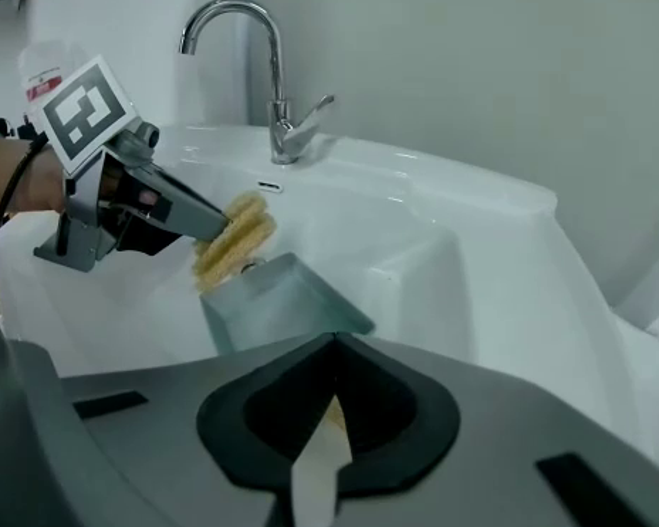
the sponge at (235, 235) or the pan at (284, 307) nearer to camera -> the sponge
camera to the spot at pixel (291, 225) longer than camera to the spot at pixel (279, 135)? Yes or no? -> yes
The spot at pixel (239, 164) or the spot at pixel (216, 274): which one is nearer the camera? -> the spot at pixel (216, 274)
